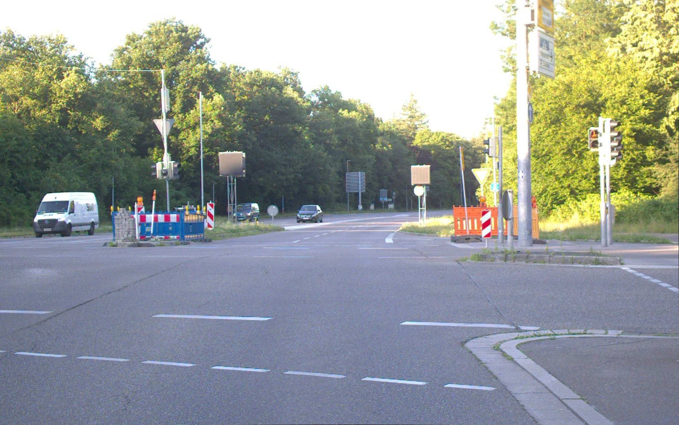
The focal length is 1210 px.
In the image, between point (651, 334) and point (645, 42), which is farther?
point (645, 42)

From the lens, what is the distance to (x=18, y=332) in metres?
13.1

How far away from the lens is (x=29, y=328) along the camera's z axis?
13417mm

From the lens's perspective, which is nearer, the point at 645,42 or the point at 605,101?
the point at 605,101

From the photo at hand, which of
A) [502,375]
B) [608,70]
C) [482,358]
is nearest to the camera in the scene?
[502,375]

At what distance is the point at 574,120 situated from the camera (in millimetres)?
61268

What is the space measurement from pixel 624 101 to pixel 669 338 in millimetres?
50123

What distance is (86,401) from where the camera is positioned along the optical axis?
28.3ft

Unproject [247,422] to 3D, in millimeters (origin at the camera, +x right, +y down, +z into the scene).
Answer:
(-587, 1393, 7950)

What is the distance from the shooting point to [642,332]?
41.1ft

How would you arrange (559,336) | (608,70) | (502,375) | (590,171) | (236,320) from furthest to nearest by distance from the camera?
(608,70), (590,171), (236,320), (559,336), (502,375)

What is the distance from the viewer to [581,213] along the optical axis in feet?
193

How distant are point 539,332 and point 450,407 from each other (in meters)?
4.29

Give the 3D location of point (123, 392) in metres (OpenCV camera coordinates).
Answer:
(-1.60, 1.37, 9.09)

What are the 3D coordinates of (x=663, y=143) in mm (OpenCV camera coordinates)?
(16799, -3272, 62376)

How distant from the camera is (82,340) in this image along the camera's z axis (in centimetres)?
1232

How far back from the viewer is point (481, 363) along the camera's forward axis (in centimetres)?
1046

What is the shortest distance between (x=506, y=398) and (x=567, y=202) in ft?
185

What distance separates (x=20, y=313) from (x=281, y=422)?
8061 millimetres

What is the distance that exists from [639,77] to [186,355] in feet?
178

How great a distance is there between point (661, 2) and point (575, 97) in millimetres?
8795

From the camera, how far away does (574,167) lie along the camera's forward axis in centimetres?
5968

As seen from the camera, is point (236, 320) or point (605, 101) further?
point (605, 101)
